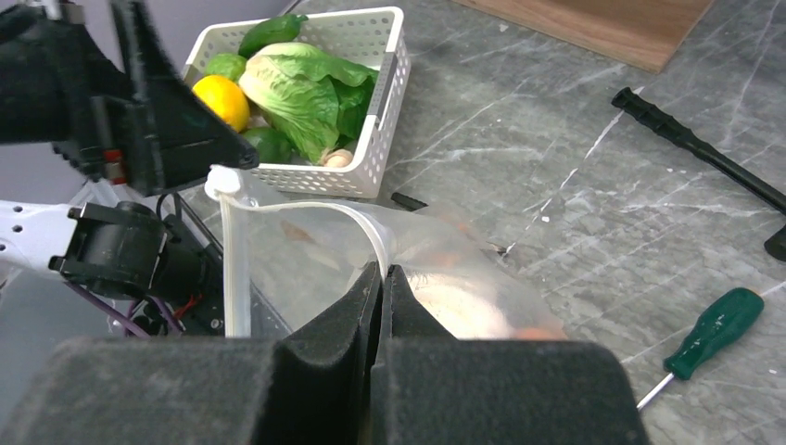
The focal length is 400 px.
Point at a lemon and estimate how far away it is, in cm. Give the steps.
Position in the image: (217, 90)
Edge pixels: (204, 78), (248, 120)
Span in pixels = sqrt((248 - 204)**2 + (120 - 78)**2) = 61 px
Physical span ~ 6.7 cm
Depth = focal length * physical span / span in pixels = 400 * 6.7 / 61 = 43.9 cm
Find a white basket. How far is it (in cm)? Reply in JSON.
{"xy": [359, 34], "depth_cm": 48.7}
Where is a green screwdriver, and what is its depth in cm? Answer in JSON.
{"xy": [729, 315], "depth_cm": 30.1}
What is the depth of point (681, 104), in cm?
39.4
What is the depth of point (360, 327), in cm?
8.4
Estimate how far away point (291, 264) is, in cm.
46.1
